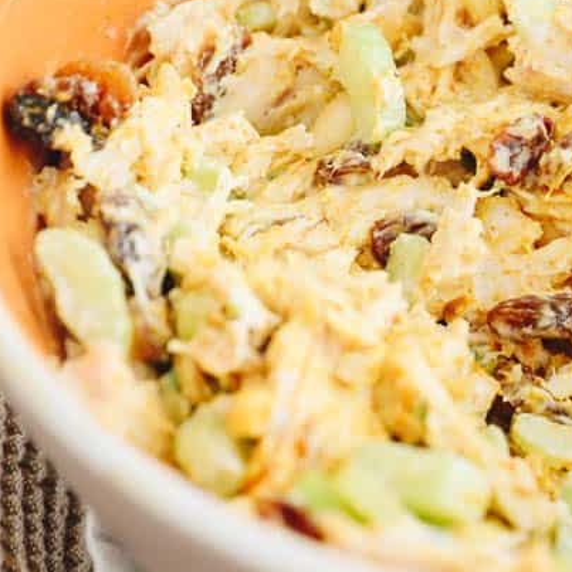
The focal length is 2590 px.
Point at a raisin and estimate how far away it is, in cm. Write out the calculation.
Pixel: (70, 105)
Opposite edges: (9, 129), (132, 80)
Span in the image = sqrt((132 - 9)**2 + (129 - 80)**2) = 132 px
Physical span ~ 2.0 cm
Depth = focal length * physical span / span in the image = 2590 * 2.0 / 132 = 39.2 cm
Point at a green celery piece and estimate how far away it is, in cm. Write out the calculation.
Pixel: (413, 484)
Opposite edges: (338, 471), (488, 494)
Span in the image = sqrt((488 - 338)**2 + (494 - 471)**2) = 152 px
Physical span ~ 2.1 cm
Depth = focal length * physical span / span in the image = 2590 * 2.1 / 152 = 35.8 cm
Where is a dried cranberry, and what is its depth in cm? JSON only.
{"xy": [542, 317], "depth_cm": 39.3}
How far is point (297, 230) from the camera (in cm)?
39.3
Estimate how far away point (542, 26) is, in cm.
40.7
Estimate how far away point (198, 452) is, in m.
0.350
